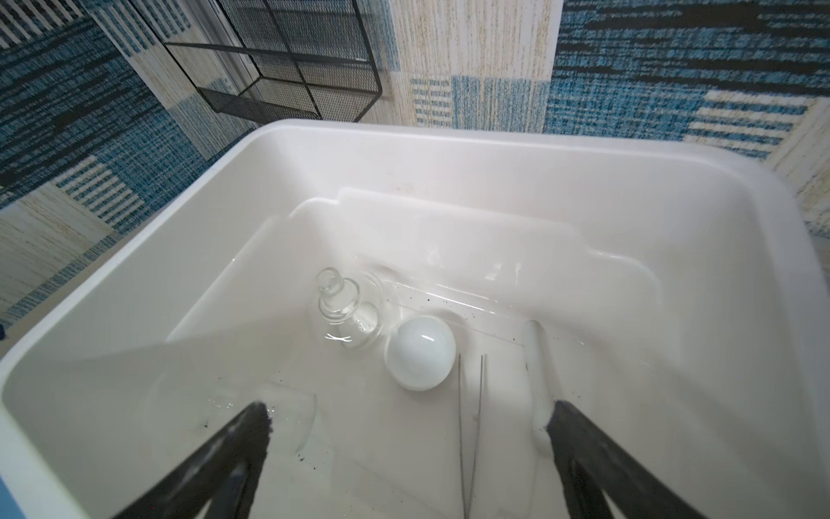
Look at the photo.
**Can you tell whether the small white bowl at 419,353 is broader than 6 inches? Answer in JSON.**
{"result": false}

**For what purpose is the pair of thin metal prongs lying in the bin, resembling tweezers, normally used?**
Tweezers are normally used to grip and pick up small items.

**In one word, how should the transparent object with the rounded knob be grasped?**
Gently

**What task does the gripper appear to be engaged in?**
It appears to be placing small items into, or retrieving them from, a white plastic bin.

